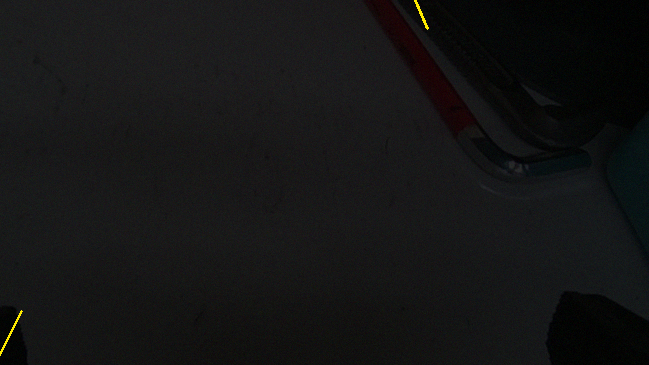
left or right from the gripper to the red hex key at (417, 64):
Right
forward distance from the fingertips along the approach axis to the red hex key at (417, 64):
172 mm
